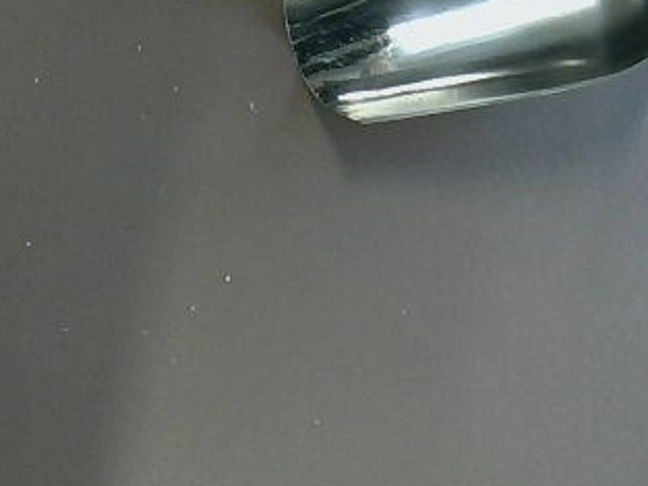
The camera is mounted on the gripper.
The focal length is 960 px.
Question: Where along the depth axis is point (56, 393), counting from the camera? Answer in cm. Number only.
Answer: 34.7

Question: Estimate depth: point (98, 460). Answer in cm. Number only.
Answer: 34.7

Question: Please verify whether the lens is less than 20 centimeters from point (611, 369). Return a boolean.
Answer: false

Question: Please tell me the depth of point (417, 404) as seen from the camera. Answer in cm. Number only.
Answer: 35.0

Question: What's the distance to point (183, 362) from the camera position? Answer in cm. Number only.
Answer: 34.9

